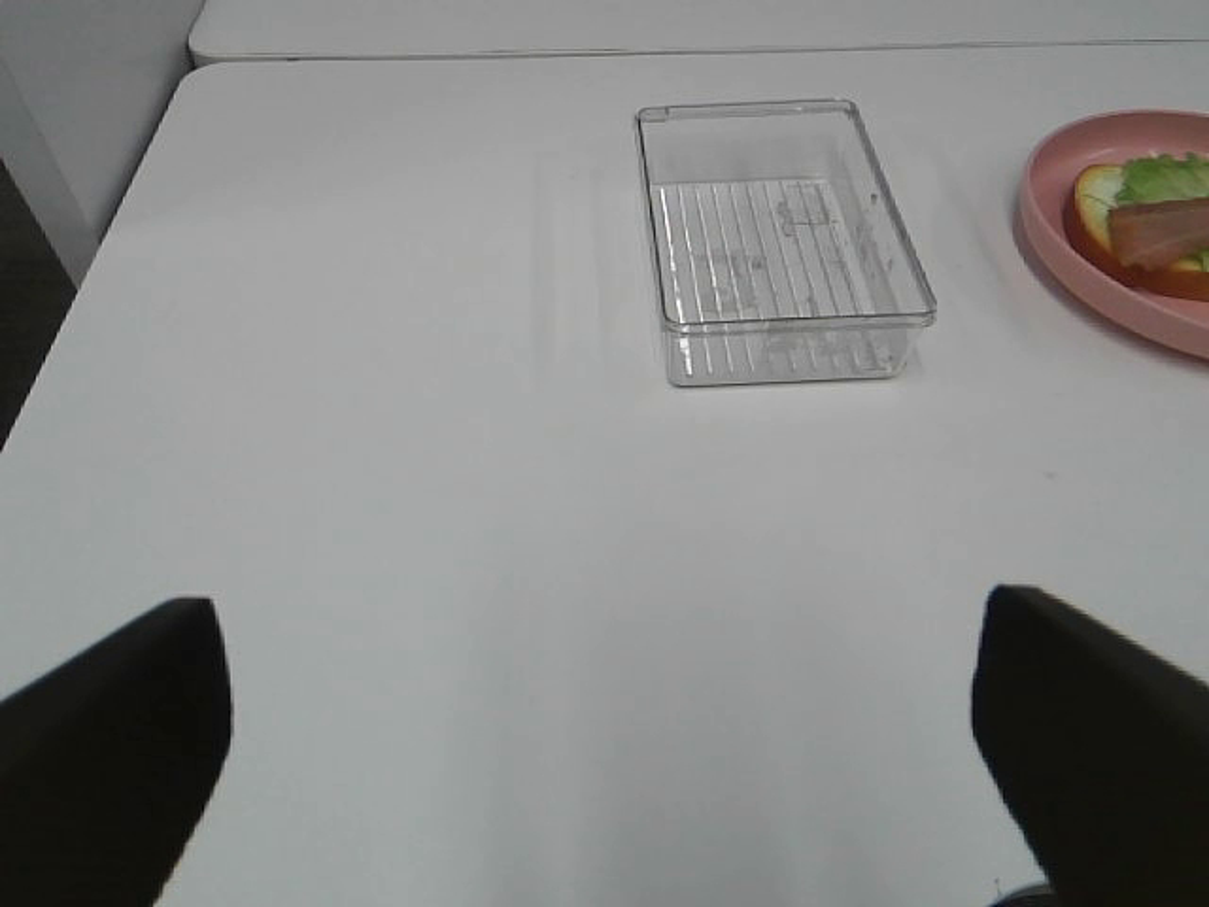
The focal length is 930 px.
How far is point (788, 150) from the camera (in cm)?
58.6
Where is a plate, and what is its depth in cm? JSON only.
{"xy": [1119, 136], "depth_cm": 59.4}
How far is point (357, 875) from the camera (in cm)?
32.8
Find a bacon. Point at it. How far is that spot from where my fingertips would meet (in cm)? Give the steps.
Where the fingertips would meet: at (599, 657), depth ≈ 12.1 cm
Bacon: at (1153, 235), depth ≈ 50.7 cm
Ahead = object depth − fingertip depth = 50.7 − 12.1 = 38.6 cm
Right of the fingertips ≈ 29.8 cm
Down from the fingertips ≈ -12.7 cm
Distance = √(ahead² + right² + down²) = √(38.6² + 29.8² + (-12.7)²) = 50.4 cm
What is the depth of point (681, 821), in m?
0.34
